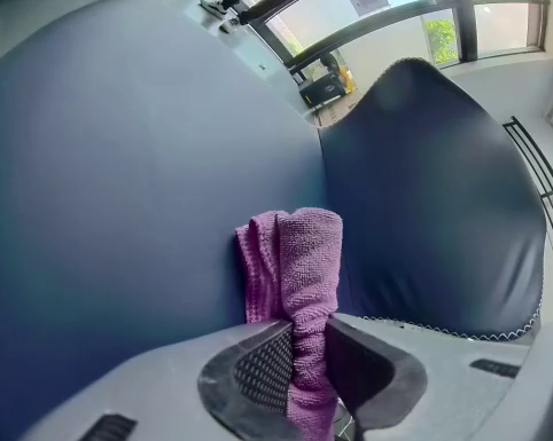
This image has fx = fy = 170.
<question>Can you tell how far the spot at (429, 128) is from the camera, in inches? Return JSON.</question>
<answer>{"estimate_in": 7.6}</answer>
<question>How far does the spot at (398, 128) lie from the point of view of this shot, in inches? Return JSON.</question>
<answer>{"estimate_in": 8.9}</answer>
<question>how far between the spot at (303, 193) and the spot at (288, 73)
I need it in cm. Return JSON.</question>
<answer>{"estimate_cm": 246.6}</answer>
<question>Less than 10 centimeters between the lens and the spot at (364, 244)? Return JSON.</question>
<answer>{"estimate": false}</answer>
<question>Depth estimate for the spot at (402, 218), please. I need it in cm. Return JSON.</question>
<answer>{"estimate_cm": 20.4}</answer>
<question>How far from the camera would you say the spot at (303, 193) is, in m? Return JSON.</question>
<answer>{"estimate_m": 0.226}</answer>
